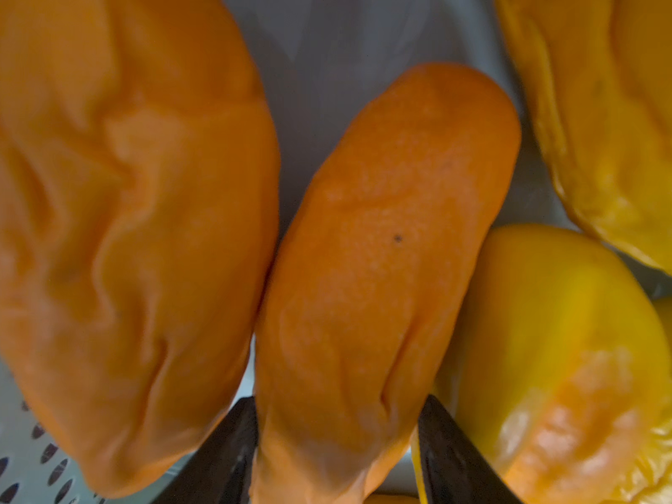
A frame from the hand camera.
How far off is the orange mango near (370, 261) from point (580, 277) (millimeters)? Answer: Approximately 50 mm.
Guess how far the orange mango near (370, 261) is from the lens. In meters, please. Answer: 0.058 m from the camera.
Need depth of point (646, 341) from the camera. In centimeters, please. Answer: It's about 6.5 cm away.
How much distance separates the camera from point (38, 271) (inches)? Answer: Estimated at 2.0 in.
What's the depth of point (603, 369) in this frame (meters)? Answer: 0.066 m from the camera.
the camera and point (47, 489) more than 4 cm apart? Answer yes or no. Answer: Yes.
